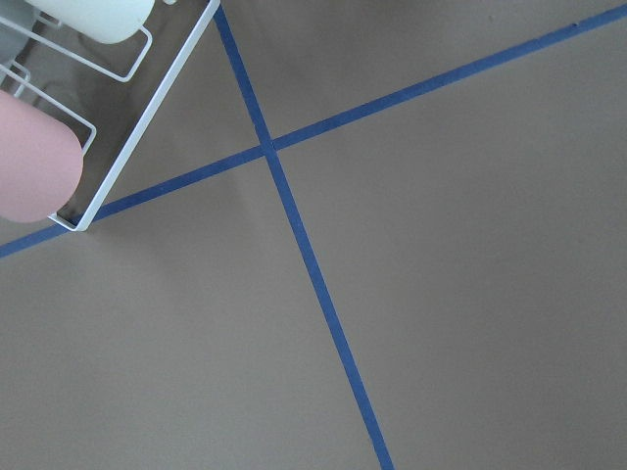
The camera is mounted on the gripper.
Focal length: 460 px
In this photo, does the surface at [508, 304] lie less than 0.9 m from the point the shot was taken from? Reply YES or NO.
YES
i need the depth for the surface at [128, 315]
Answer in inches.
15.0 in
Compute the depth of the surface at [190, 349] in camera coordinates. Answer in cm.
38.0 cm
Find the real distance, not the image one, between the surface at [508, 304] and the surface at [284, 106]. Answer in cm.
24.4 cm
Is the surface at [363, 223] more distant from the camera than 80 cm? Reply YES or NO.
NO
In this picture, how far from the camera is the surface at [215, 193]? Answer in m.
0.379 m
